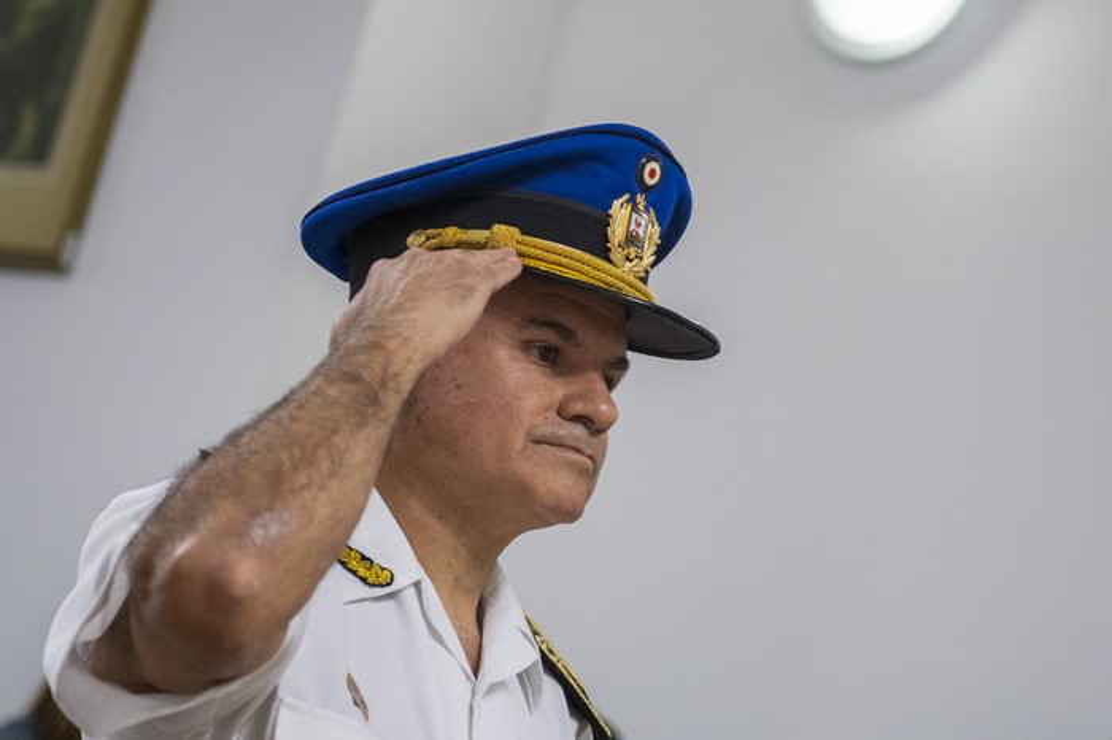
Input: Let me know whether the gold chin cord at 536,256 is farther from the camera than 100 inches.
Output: No.
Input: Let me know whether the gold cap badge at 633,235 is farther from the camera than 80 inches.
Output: No.
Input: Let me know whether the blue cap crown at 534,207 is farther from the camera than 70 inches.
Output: No.
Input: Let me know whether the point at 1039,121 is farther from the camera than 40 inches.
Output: Yes.
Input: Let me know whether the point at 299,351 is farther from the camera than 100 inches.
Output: No.
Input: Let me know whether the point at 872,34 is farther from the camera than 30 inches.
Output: Yes.
